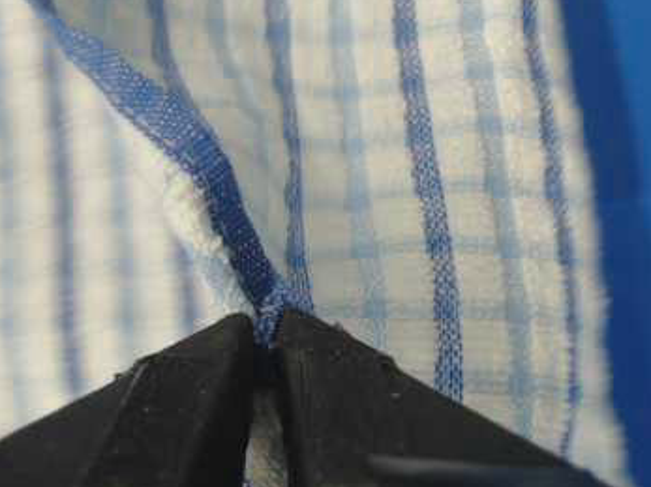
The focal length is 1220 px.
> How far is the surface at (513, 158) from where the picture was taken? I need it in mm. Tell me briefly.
Around 255 millimeters.
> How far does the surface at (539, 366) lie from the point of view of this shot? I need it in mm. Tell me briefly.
The camera is 242 millimeters from the surface at (539, 366).
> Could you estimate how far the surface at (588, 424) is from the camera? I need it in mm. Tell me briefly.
Around 241 millimeters.
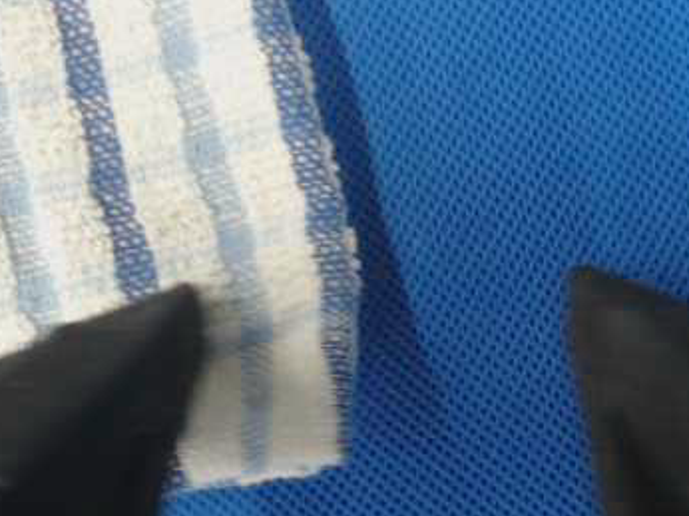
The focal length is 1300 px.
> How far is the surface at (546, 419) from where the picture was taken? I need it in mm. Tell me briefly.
Around 168 millimeters.
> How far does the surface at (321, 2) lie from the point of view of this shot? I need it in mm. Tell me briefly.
The camera is 177 millimeters from the surface at (321, 2).
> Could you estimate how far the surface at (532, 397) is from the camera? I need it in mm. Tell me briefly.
Around 169 millimeters.
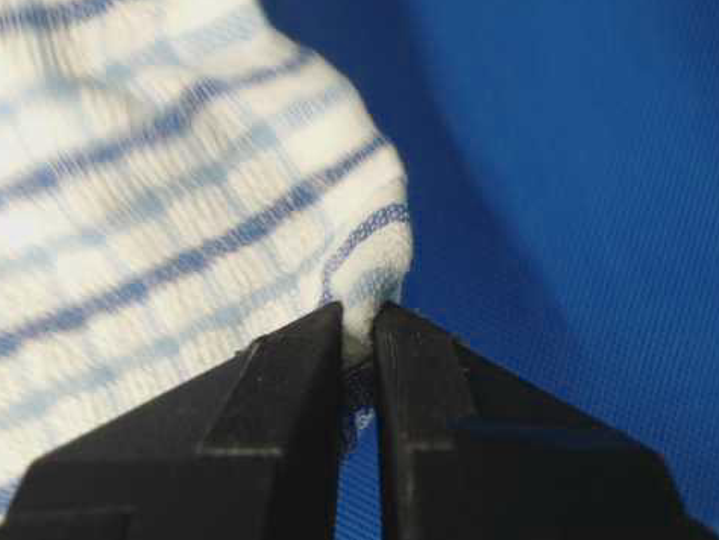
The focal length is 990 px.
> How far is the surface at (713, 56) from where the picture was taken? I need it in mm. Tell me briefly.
Around 225 millimeters.
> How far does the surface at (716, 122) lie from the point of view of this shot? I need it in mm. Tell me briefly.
The camera is 221 millimeters from the surface at (716, 122).
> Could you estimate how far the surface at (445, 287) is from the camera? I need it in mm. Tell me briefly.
Around 206 millimeters.
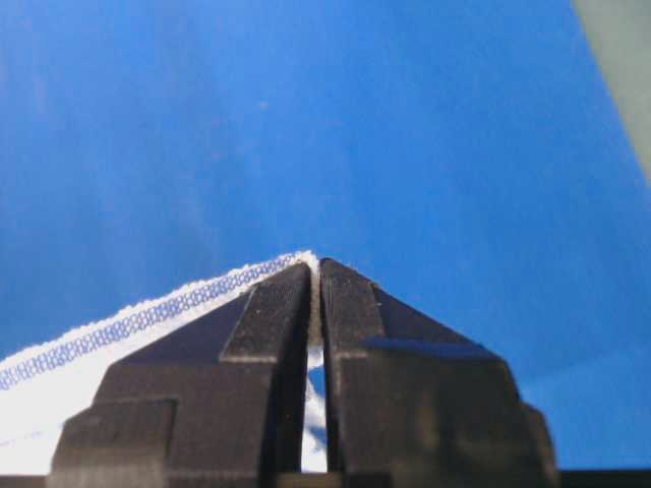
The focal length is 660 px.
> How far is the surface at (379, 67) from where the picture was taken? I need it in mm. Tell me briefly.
Around 322 millimeters.
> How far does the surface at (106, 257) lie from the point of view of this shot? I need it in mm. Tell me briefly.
The camera is 290 millimeters from the surface at (106, 257).
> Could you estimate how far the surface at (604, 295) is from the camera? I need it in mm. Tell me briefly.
Around 297 millimeters.
